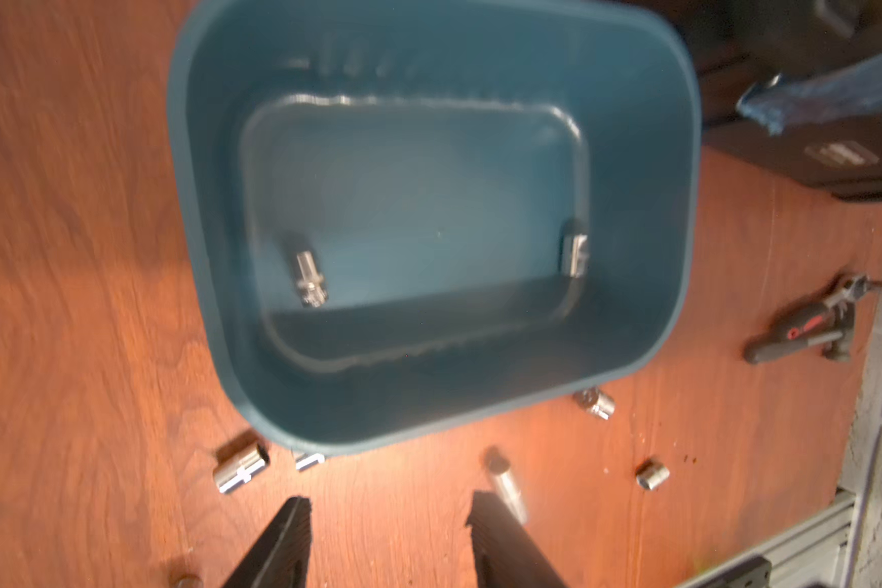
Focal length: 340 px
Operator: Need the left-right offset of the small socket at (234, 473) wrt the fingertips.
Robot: 8.5 centimeters left
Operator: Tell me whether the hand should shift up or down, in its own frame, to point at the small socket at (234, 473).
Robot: down
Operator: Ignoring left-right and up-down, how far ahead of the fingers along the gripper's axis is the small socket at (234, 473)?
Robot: 6.0 centimeters
